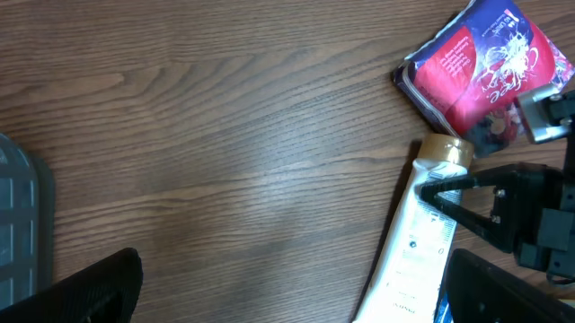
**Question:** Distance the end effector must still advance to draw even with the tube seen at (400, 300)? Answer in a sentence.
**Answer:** The tube seen at (400, 300) lies ahead of the gripper tips, along the gripper axis, by 12 cm.

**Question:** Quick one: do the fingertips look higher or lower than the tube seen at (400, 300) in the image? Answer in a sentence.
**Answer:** In the image, the fingertips appear higher than the tube seen at (400, 300).

